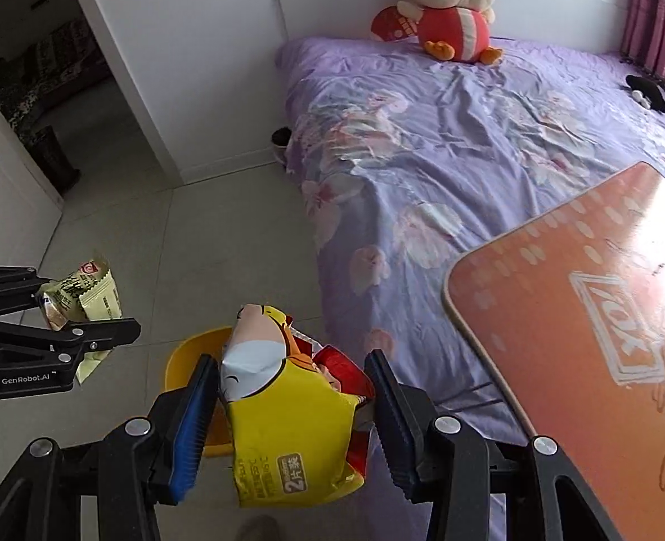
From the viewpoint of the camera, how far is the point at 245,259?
115.8 cm

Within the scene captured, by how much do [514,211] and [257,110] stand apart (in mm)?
1062

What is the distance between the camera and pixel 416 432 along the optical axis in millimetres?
75

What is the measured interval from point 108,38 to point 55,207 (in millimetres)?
1067

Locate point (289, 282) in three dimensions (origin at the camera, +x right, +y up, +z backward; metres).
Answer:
(-0.136, -0.039, -1.089)

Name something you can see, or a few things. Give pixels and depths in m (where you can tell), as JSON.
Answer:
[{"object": "doorway", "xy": [31, 88], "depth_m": 2.698}, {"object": "yellow bin", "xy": [191, 358]}, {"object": "orange folding table", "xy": [605, 325]}]

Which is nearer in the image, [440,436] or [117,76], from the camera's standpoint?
[440,436]

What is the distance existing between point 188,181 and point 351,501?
1.411m

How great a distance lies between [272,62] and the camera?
1088 mm

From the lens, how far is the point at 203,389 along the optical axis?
0.297ft

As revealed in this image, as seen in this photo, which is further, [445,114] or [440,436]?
[445,114]

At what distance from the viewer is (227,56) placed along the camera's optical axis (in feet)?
3.365

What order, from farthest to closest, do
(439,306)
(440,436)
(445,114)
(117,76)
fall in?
1. (117,76)
2. (445,114)
3. (439,306)
4. (440,436)

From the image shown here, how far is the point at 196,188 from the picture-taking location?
142.5 centimetres

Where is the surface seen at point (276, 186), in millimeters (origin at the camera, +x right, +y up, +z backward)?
(-223, 341, -1362)

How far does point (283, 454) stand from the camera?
0.261ft

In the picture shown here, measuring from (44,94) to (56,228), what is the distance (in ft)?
10.350

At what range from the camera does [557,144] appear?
0.688 m
